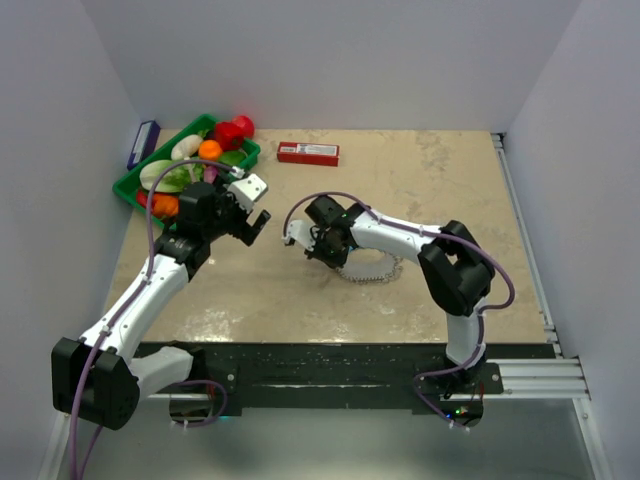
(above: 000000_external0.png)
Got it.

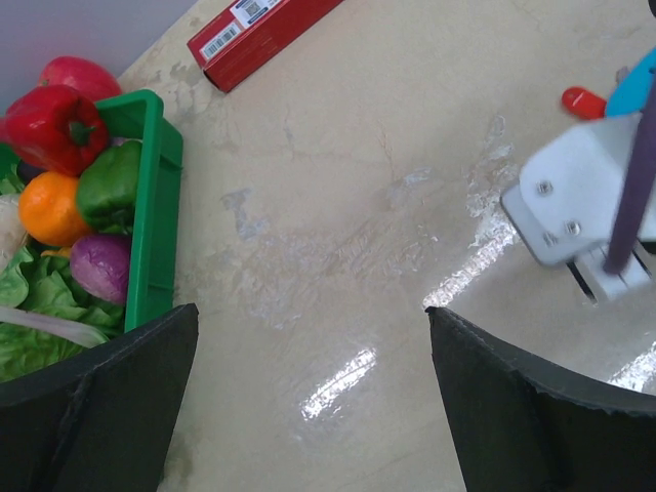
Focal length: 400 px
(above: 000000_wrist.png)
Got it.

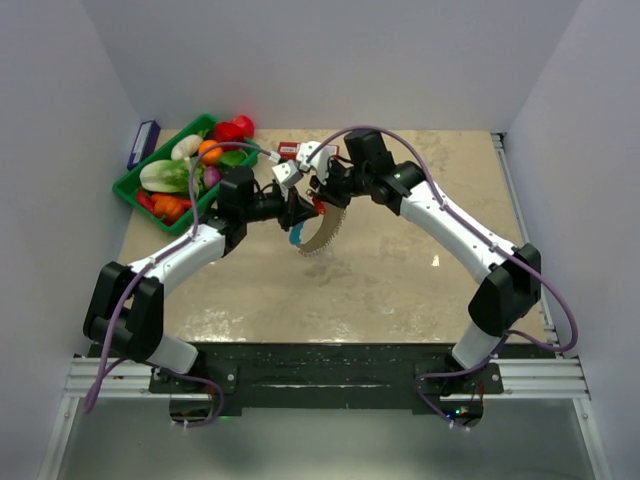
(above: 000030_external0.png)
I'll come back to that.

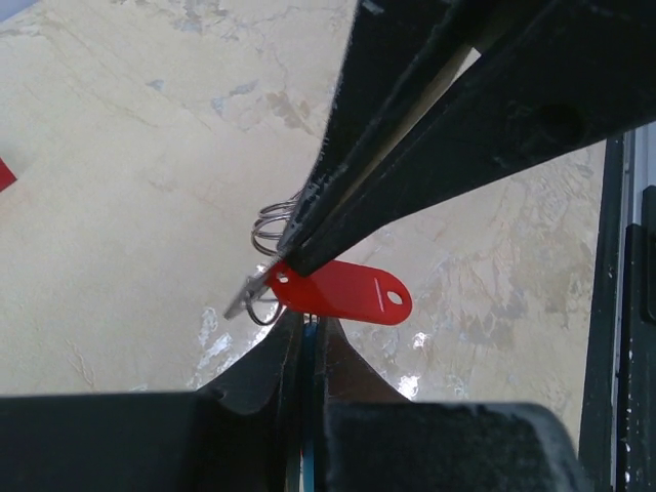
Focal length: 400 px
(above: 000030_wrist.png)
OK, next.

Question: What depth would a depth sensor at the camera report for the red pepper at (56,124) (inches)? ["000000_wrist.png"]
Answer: 13.5 in

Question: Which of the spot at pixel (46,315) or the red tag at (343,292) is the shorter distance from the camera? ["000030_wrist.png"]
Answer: the red tag at (343,292)

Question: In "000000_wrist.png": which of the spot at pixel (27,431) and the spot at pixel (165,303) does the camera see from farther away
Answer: the spot at pixel (165,303)

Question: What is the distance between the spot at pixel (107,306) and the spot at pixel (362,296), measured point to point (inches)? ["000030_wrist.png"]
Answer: 10.7 in

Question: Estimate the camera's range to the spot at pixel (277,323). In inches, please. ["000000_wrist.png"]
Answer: 13.8 in

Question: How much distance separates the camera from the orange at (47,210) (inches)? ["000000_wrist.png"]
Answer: 14.8 in

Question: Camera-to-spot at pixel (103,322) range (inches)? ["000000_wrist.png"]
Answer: 13.4 in

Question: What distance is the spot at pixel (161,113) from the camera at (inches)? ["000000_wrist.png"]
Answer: 14.8 in

